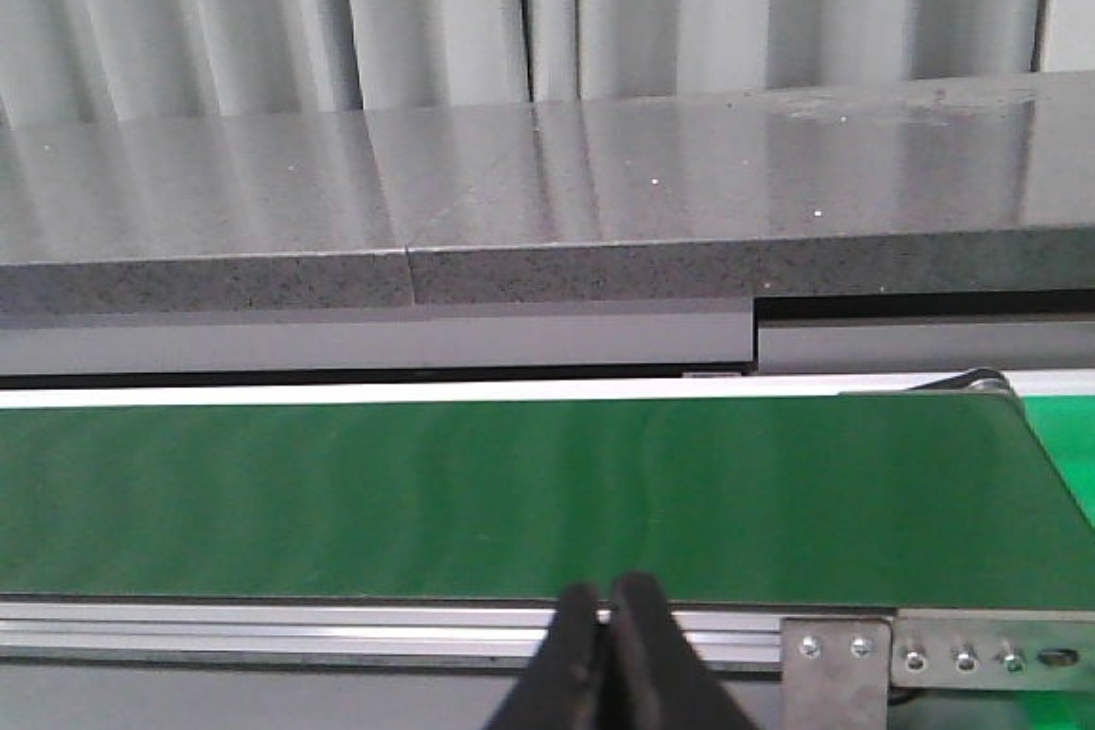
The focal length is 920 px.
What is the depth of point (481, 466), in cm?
38.3
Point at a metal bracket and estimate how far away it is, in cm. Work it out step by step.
Position in the image: (838, 655)
Edge pixels: (783, 699), (887, 699)
Apparent size = 887 - 783 = 104 px
True size ≈ 3.2 cm
Distance from the camera = focal length · true size / apparent size = 920 · 3.2 / 104 = 28.3 cm
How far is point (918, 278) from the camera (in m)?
0.555
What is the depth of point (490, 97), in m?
1.151
